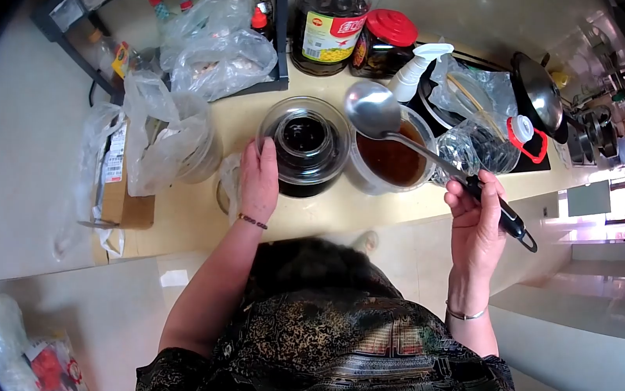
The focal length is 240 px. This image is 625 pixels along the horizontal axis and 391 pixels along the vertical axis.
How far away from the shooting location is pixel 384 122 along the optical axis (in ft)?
1.071

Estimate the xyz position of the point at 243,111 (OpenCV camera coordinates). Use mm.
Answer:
(-171, -209, 553)

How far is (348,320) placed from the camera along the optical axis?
0.218 meters

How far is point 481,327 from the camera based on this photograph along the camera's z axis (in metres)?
0.230

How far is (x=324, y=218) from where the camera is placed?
1.772 ft

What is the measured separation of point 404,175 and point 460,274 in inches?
10.53

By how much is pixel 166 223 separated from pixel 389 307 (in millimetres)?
493

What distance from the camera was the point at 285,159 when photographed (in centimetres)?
36.1

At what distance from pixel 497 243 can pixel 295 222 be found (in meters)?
0.394

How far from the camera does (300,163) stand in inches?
14.48

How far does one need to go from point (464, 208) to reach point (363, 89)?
21.1 centimetres

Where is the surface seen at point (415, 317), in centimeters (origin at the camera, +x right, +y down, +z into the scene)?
(11.0, 13.1, 21.8)

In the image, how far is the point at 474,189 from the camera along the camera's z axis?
231 mm

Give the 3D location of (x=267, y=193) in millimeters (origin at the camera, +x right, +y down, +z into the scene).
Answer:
(-61, -4, 321)

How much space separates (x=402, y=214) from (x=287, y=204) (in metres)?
0.265

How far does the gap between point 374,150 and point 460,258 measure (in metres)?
0.296

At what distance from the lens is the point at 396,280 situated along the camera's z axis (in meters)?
1.405

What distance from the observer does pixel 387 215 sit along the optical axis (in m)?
0.534
